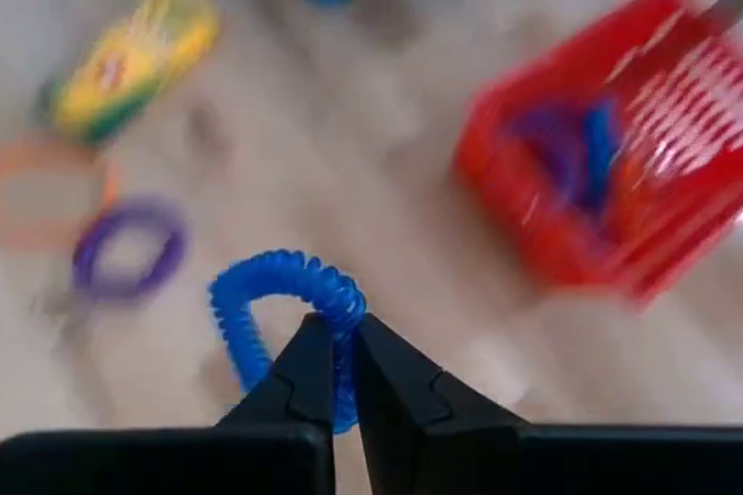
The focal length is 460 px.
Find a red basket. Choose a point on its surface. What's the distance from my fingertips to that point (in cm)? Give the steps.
Where the fingertips would meet: at (348, 329), depth ~ 10.9 cm
Red basket: at (613, 170), depth ~ 23.1 cm
Ahead = object depth - fingertip depth = 23.1 - 10.9 = 12.2 cm
Right of the fingertips ~ 14.8 cm
Down from the fingertips ~ -6.0 cm
Straight-line distance = sqrt(ahead**2 + right**2 + down**2) = sqrt(12.2**2 + 14.8**2 + (-6.0)**2) = 20.1 cm
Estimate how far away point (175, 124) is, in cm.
24.2
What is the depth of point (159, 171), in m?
0.233
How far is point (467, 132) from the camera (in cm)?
21.1
